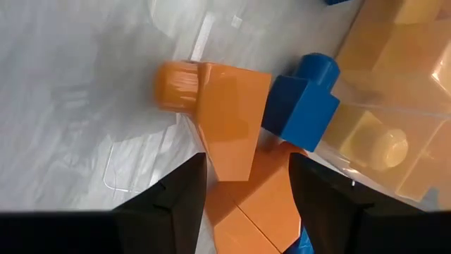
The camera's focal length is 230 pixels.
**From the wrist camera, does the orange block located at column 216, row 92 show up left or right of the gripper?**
Left, as far as I can tell.

